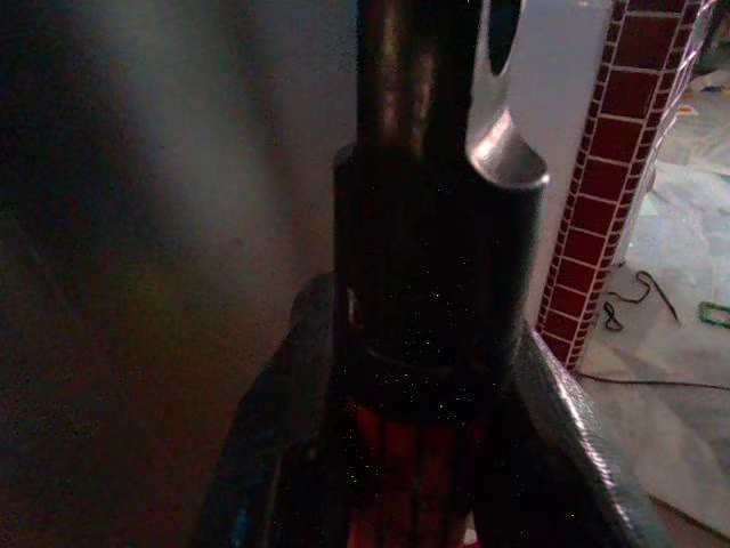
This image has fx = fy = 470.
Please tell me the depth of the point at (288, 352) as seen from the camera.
6.9 cm.
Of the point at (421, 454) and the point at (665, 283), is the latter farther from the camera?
Yes.
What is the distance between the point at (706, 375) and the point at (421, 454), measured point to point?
111.1 cm.
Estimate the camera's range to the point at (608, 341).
100.9 cm.
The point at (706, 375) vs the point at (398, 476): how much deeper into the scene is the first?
86.3 cm.
